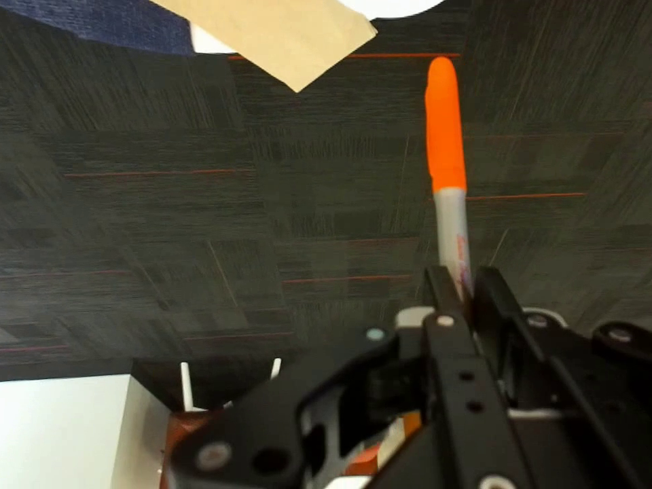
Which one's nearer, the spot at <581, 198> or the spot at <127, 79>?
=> The spot at <127, 79>
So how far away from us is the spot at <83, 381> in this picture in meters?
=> 3.11 metres
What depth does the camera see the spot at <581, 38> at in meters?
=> 1.26 metres
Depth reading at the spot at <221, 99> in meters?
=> 1.43 metres
